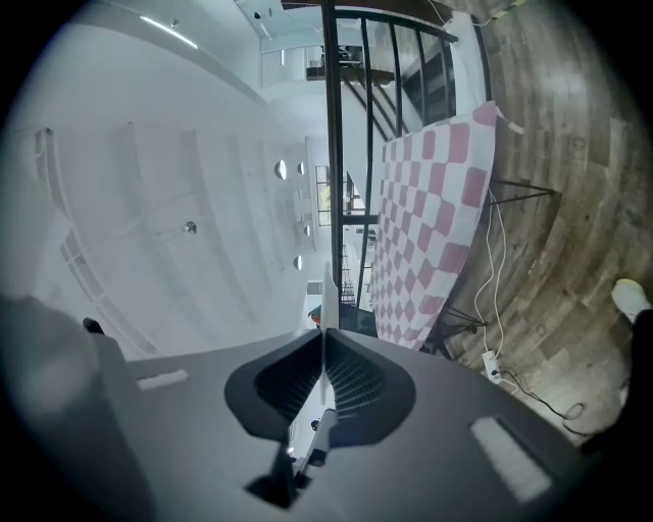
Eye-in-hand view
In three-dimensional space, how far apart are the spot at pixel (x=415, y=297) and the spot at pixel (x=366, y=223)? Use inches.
Approx. 26.2 inches
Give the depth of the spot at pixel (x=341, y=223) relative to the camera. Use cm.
Approx. 106.1 centimetres
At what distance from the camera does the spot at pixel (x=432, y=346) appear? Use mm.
Approx. 1126 millimetres
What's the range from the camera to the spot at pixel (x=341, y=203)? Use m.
Approx. 0.990 metres
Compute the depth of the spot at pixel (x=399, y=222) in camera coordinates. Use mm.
Approx. 644 millimetres
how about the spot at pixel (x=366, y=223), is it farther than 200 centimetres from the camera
No
